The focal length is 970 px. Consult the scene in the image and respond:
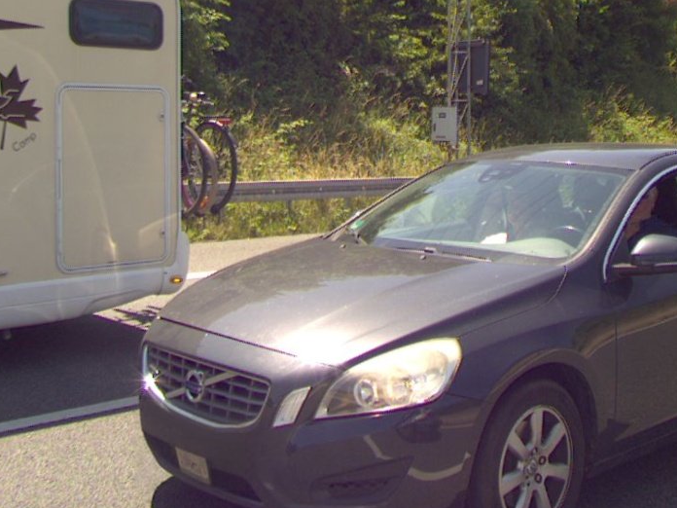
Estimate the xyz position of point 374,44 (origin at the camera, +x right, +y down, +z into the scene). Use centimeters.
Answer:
(91, -510, 2400)

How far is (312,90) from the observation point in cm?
2205

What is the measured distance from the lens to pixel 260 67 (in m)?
21.5

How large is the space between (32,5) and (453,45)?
51.3 ft

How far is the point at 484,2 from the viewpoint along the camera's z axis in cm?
2436

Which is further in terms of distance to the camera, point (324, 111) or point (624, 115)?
point (624, 115)

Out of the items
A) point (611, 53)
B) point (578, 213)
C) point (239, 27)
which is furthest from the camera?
point (611, 53)

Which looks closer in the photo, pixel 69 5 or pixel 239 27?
pixel 69 5

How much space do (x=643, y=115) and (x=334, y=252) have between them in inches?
1094

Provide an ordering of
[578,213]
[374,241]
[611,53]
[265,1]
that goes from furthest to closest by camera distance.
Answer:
[611,53]
[265,1]
[578,213]
[374,241]

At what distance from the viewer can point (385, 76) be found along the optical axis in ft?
77.7

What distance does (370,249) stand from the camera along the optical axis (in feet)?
13.8

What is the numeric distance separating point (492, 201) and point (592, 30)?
28789mm

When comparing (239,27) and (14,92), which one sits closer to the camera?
(14,92)

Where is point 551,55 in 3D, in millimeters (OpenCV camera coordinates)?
(6626, -5914, 29527)

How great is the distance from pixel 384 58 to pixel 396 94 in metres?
1.00

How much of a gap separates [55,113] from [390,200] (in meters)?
2.46

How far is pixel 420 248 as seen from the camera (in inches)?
164

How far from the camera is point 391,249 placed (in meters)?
4.21

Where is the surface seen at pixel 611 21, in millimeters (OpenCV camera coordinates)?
(9571, -7808, 33231)

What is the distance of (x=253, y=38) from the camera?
22.6 metres

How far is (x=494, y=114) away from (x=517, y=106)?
1449mm

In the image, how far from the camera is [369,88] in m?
23.1
